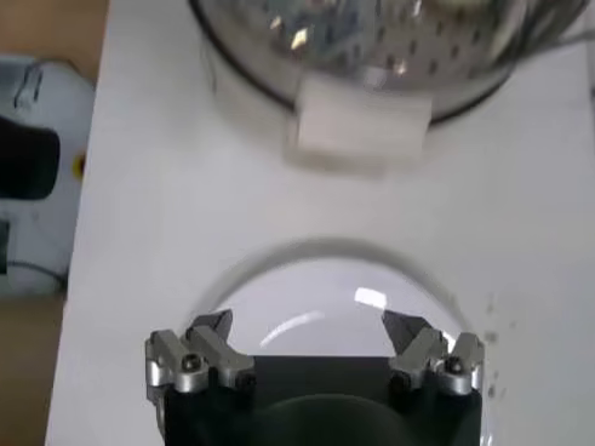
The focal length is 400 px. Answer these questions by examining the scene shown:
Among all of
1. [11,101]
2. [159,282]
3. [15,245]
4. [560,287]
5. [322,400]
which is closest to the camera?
[322,400]

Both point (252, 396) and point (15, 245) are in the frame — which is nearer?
point (252, 396)

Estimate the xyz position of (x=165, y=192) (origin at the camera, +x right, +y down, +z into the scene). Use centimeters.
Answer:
(-13.7, -3.2, 41.3)

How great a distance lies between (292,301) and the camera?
402mm

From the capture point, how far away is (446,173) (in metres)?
0.46

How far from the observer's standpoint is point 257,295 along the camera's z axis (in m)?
0.40

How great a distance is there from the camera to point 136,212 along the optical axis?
0.41 metres

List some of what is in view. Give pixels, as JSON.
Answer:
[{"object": "steamer", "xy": [383, 38]}]

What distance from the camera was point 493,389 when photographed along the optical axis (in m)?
0.42

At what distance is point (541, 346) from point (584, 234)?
5.70 inches

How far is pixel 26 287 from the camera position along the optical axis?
894 mm

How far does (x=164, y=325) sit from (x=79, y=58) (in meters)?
1.19

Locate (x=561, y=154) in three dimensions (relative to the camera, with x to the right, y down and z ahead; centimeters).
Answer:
(32.2, -8.3, 49.3)

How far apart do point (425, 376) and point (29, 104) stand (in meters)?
1.16

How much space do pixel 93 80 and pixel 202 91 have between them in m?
1.00

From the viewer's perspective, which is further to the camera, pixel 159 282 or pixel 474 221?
pixel 474 221

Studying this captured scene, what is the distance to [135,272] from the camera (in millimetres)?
395

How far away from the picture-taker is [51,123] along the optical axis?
3.216 ft
